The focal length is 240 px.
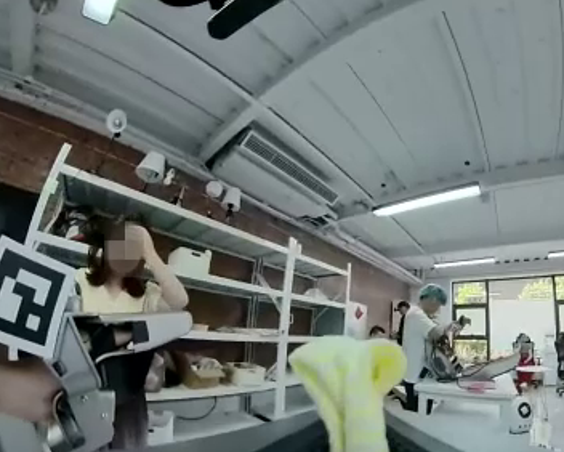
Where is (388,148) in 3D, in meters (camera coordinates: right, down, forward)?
(0.995, -0.810, 2.257)

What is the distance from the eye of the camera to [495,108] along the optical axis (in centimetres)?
143.0

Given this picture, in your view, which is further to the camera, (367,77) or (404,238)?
(404,238)

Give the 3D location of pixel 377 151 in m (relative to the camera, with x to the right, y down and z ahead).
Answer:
(0.909, -0.786, 2.338)

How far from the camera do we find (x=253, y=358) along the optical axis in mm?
2434

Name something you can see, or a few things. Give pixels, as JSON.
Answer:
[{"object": "cloth", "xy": [346, 364]}]

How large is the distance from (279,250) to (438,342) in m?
1.610

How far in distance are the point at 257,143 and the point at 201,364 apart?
6.101 feet

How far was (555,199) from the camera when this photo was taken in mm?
1825

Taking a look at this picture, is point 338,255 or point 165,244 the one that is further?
point 338,255

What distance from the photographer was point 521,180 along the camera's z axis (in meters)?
1.687

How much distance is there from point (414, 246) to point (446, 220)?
3.805 ft

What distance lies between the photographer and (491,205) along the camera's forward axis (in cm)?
243.6

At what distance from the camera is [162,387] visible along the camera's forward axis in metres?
1.429

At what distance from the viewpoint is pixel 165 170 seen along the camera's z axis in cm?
196.0

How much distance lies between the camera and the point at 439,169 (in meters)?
2.274

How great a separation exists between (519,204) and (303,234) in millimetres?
3009

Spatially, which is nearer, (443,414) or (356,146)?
(443,414)
